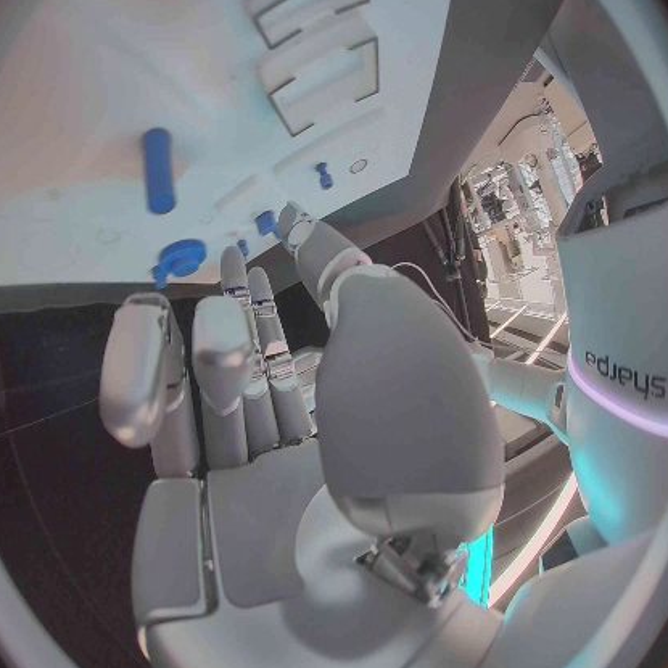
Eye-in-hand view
Q1. Find the real distance, not the image one, between the point at [210, 134] and the point at [284, 119]. A rough figure will do.
A1. roughly 2 inches

Q2. is the point at [388, 173] further away than 23 inches from cam
A2. nope

Q3. Find the distance between the point at [509, 372] and the point at [176, 107]. A rough figure will do.
A3. roughly 23 inches

Q4. Roughly how far is the point at [406, 84] from the point at [503, 213] in the actual scene? A rough figure will do.
A4. roughly 150 inches

Q5. the point at [509, 372] further than 30 inches from cam
A5. nope

